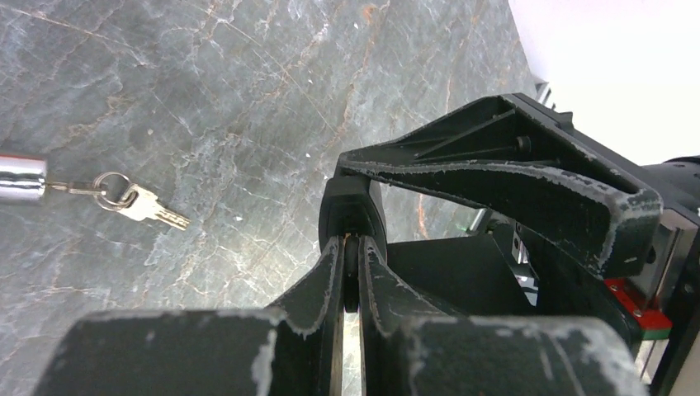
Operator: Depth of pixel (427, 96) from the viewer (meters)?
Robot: Pixel (427, 96) sits about 0.373 meters away.
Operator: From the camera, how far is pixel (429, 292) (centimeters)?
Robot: Approximately 16.5 centimeters.
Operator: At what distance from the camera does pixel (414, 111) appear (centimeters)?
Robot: 36.2 centimeters from the camera.
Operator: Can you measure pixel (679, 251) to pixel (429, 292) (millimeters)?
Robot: They're about 95 millimeters apart.
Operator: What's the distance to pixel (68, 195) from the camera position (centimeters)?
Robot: Close to 18.1 centimeters.
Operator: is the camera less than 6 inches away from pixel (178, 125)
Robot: No
